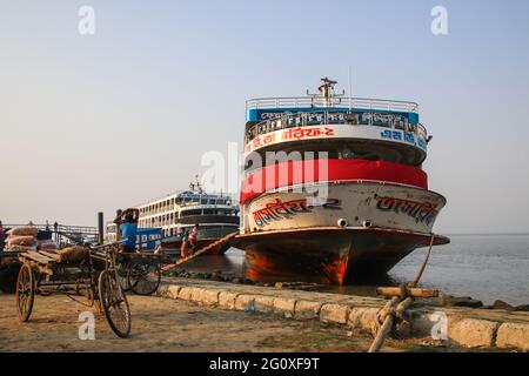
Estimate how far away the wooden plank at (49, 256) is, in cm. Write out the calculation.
Edge pixels: (36, 251), (59, 256)
Physical size ~ 33.0 cm
Size in the image = sqrt((59 - 36)**2 + (256 - 251)**2) = 24 px
Focal length ~ 460 px
Depth = focal length * physical size / size in the image = 460 * 33.0 / 24 = 632.5 cm
